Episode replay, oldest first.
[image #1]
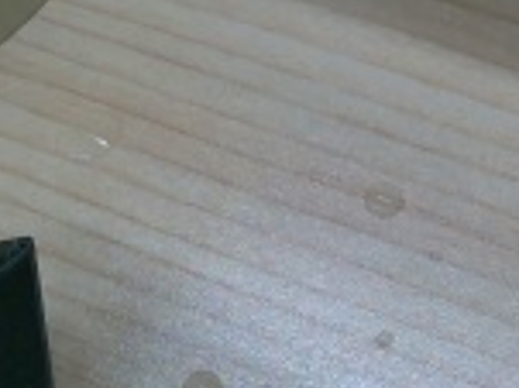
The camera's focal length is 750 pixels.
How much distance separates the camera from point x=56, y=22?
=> 13.2 centimetres
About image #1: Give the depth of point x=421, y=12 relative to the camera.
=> 12.5 centimetres
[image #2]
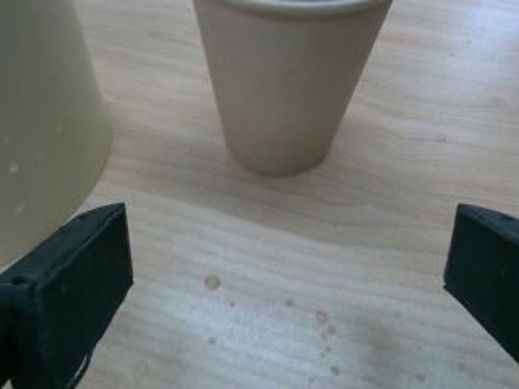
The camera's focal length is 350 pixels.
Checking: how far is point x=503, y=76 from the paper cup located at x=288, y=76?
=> 17.0 centimetres
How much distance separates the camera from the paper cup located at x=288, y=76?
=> 11.3 centimetres
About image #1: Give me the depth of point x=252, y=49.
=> 12.5 centimetres
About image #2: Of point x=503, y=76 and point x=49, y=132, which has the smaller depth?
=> Point x=49, y=132
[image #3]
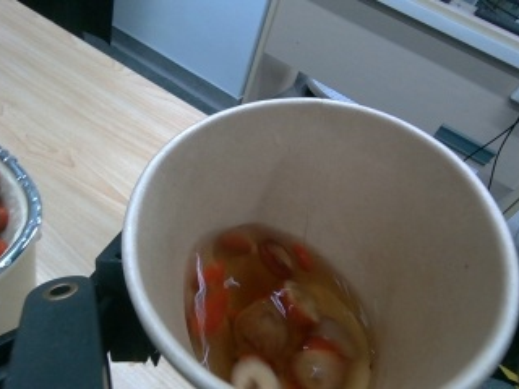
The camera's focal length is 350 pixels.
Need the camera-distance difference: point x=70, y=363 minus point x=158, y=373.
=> -17.5 centimetres
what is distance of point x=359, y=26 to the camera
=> 125.3 centimetres
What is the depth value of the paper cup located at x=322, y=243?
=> 12.5 centimetres
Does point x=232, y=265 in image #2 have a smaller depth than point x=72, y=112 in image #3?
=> Yep
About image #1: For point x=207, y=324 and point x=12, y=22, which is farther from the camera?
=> Point x=12, y=22
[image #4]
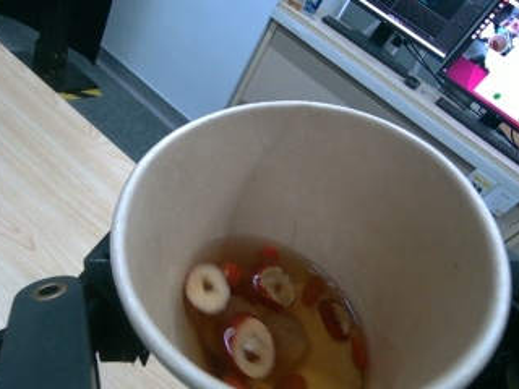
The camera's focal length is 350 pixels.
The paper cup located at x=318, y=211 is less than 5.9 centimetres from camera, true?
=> Nope
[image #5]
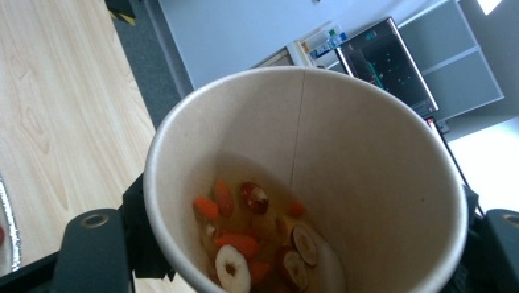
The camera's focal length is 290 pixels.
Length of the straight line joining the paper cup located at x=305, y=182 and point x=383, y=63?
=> 173.1 centimetres
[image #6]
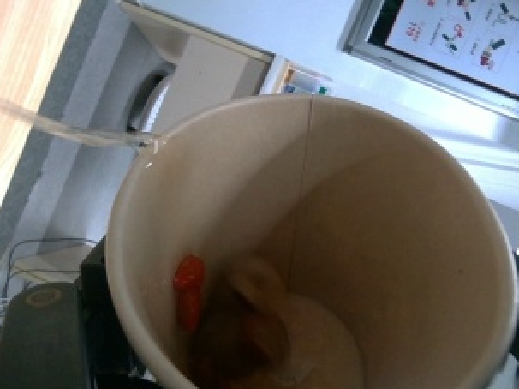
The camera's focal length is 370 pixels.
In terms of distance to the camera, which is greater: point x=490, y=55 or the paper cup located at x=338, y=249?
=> Point x=490, y=55
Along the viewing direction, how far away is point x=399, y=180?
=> 9.6 centimetres
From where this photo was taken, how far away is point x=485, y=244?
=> 7.5 centimetres
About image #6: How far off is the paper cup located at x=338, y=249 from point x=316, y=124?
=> 4.9 centimetres
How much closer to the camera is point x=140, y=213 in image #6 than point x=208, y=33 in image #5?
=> 153.0 centimetres
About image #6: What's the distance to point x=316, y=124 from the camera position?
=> 10.4 centimetres
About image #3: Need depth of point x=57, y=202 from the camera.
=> 29.7 centimetres
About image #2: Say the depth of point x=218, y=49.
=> 11.5 centimetres
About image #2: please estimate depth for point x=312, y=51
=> 10.5 centimetres
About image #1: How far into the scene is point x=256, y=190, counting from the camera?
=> 11.2 centimetres
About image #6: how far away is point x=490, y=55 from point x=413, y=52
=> 26.8 centimetres
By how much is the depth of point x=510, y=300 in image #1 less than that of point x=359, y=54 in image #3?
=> 120.1 centimetres
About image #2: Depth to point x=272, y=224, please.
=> 14.7 centimetres
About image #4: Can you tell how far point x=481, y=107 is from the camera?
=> 146.7 centimetres
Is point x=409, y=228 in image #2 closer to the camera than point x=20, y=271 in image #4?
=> Yep
